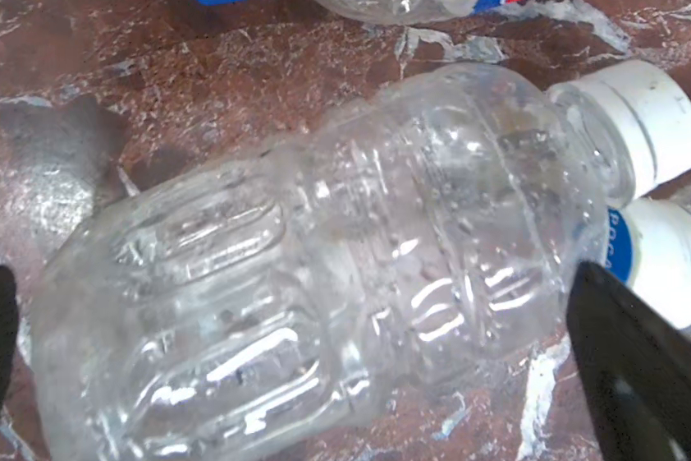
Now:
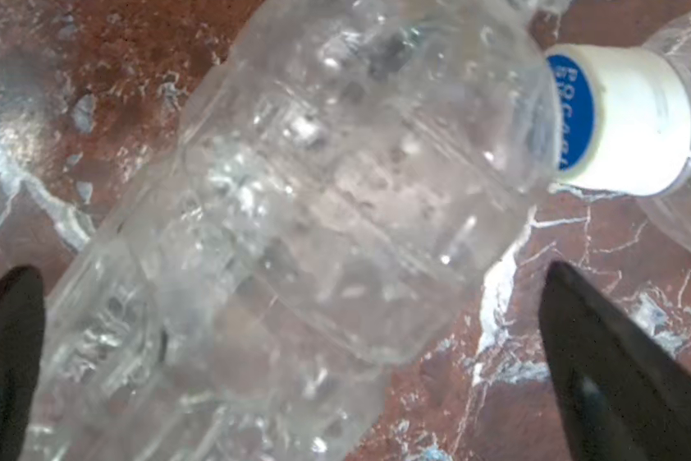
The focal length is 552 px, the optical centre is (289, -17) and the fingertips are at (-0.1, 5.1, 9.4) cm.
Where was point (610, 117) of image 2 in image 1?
[645, 259]
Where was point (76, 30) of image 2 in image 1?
[218, 134]
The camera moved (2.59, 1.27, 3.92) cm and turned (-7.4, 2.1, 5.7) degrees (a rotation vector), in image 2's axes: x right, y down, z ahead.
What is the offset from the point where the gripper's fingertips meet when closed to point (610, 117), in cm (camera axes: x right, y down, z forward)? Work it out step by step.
Same point in image 1: (645, 259)
Lens distortion: small, but non-square pixels can throw off triangulation
Depth ≈ 11.5 cm
Right of the camera ≈ 6.7 cm
Down from the camera ≈ 2.6 cm
Offset = (right, down, depth) - fingertips = (6.7, 2.6, 11.5) - (-0.1, 5.1, 9.4) = (6.8, -2.5, 2.1) cm
If I closed now, would that point be between the fingertips? no
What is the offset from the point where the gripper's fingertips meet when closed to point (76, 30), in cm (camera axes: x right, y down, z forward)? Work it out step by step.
Same point in image 1: (218, 134)
Lens distortion: small
Without the rotation = (218, 134) rotated by (7.4, -2.1, -5.7) degrees = (211, 67)
Shift in x = 211 - 76 = 135 px
Pixels from centre = 211 - 289 = -78 px
Depth = (focal length * move right - pixels from centre * move ahead) / shift = (552 * 2.59 - (-78) * 3.92) / 135 = (1429.68 - (-305.76)) / 135 = 1735.44 / 135 = 12.9 cm
Right of the camera = (x - centre x) * depth / focal length = (76 - 289) * 12.9 / 552 = -5.0 cm
Down from the camera = (y - centre y) * depth / focal length = (30 - (-17)) * 12.9 / 552 = 1.1 cm
Offset = (right, down, depth) - fingertips = (-5.0, 1.1, 12.9) - (-0.1, 5.1, 9.4) = (-4.9, -4.0, 3.5) cm
If I closed now, would that point be between the fingertips? no
